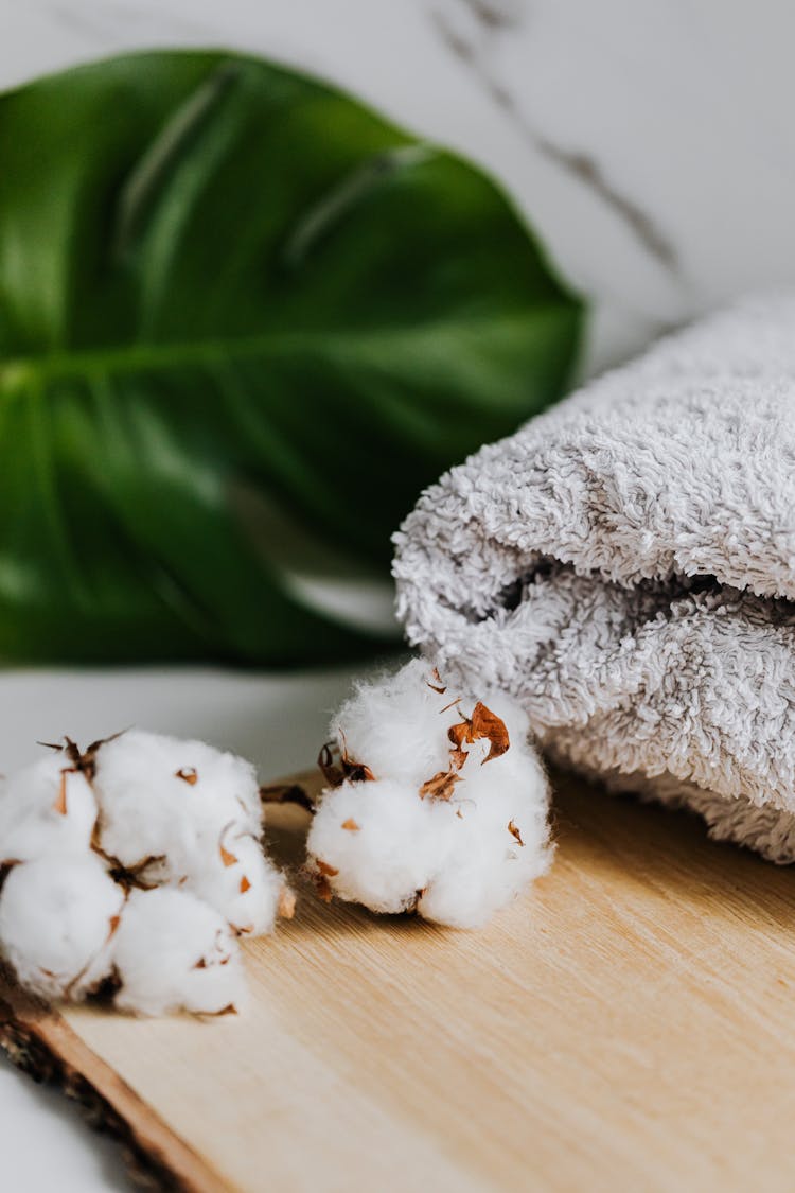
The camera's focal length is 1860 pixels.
The spot at <564, 575> sits four hundred fifteen millimetres from the camera.
In camera coordinates, the fluffy cotton tuft at <431, 803> has a depth of three hundred eighty-four millimetres.
From where the picture was taken, the spot at <268, 939> is about three hundred eighty-five millimetres away.
Along the camera's viewing axis, the spot at <5, 847> is three hundred fifty-nine millimetres out.
The spot at <705, 851> lies at roughly four hundred twenty-five millimetres from the camera.
The distance from the spot at <268, 939> to the fluffy cotton tuft at <431, 803> is forty-four millimetres.
